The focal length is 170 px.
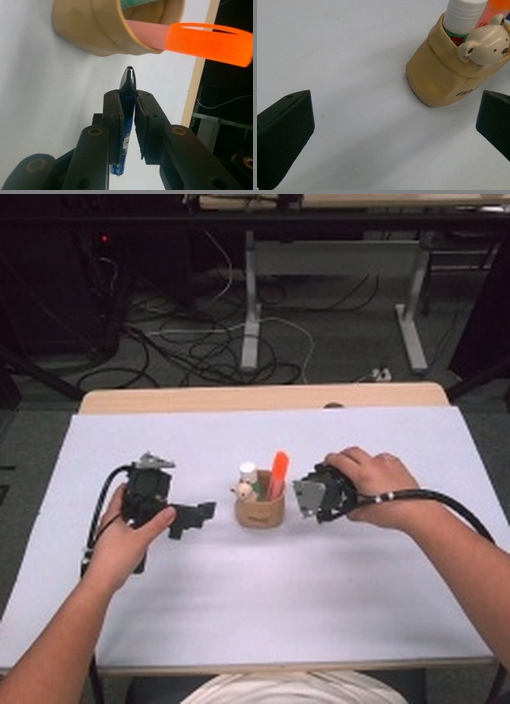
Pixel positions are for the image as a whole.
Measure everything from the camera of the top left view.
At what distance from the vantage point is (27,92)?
12.7 centimetres

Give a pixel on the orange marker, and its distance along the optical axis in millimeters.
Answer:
(209, 44), 89 millimeters

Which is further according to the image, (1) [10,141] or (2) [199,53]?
(1) [10,141]

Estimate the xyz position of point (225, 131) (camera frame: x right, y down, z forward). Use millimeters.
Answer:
(761, 284, 1387)

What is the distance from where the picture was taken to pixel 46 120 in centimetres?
14.1

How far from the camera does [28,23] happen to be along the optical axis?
12.2cm

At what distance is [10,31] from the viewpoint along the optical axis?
0.11 metres

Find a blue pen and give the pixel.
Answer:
(126, 119)

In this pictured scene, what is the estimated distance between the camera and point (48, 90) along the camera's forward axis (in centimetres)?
13.9

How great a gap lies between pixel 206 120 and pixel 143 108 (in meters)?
1.55

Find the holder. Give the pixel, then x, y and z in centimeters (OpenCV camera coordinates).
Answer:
(103,27), at (-1.4, -3.9, 9.9)

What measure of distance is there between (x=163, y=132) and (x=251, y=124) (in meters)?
1.49

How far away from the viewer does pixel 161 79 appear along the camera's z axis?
261 millimetres

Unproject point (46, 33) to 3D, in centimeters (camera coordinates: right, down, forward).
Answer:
(-6.4, -4.9, 13.2)

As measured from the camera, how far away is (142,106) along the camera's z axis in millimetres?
86

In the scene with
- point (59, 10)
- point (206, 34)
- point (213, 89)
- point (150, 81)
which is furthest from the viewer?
point (213, 89)

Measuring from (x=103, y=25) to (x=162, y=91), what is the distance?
0.614 feet

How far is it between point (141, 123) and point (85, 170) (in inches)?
1.58

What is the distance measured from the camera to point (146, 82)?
235 mm

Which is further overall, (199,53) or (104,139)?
(199,53)
